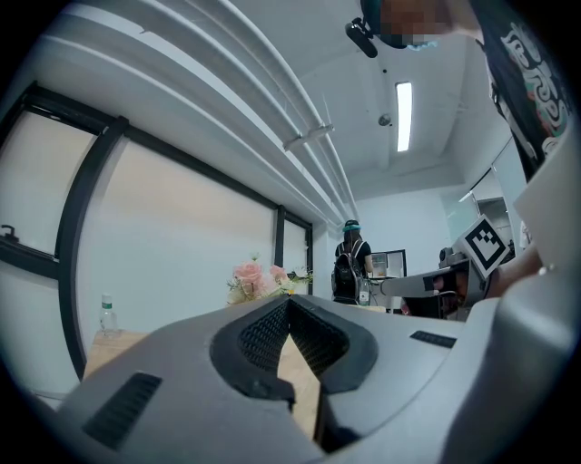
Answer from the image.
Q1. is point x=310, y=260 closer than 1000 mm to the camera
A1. Nope

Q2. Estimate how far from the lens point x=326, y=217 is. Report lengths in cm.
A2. About 240.8 cm

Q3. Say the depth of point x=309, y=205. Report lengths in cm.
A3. About 180.8 cm

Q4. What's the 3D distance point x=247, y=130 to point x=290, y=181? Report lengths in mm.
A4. About 723 mm

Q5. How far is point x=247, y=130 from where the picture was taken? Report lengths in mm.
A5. About 897 mm

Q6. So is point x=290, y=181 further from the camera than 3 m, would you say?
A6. Nope

